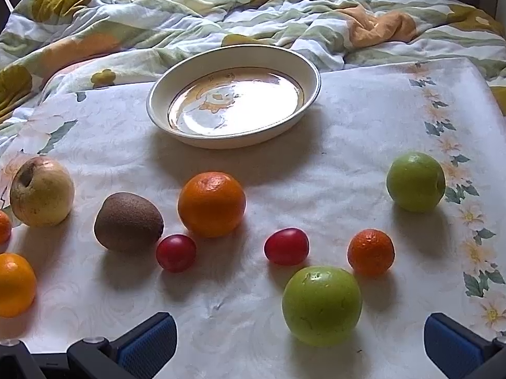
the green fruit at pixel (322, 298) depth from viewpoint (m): 0.236
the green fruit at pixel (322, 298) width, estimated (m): 0.050
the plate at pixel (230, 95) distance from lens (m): 0.436
